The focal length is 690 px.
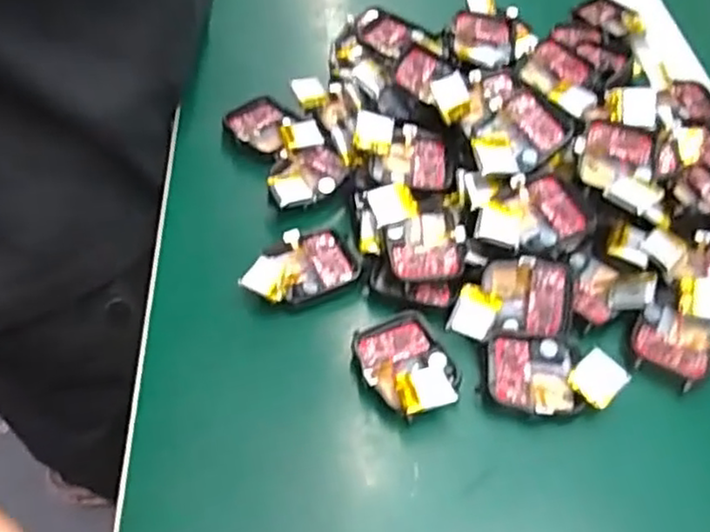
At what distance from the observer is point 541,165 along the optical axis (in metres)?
0.33

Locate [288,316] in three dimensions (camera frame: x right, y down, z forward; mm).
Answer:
(-31, 24, 321)

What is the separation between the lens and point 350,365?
1.008 feet

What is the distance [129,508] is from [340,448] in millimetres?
85

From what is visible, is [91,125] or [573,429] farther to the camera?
[91,125]

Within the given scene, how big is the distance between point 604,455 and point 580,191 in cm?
12.0

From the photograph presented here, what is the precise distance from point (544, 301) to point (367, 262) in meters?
0.08

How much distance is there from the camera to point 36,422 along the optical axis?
1.427 feet

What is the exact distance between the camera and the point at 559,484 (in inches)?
10.91

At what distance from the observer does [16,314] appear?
36.7 cm

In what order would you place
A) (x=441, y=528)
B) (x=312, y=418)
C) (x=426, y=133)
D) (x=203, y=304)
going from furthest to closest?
(x=426, y=133) → (x=203, y=304) → (x=312, y=418) → (x=441, y=528)

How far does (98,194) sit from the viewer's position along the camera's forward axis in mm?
366

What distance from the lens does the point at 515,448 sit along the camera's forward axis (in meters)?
0.29

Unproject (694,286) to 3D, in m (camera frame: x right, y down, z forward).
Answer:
(0.159, 0.010, 0.322)

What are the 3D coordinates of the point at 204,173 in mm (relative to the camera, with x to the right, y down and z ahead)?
(-82, -51, 378)

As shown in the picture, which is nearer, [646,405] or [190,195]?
[646,405]

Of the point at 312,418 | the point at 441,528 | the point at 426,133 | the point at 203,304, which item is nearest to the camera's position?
the point at 441,528

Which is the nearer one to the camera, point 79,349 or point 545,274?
point 545,274

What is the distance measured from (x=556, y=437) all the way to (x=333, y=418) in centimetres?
9.4

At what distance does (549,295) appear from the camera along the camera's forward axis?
31.3cm

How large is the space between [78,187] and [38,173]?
0.79 inches

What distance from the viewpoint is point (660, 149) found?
33.7 cm

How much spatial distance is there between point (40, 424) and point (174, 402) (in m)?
0.19
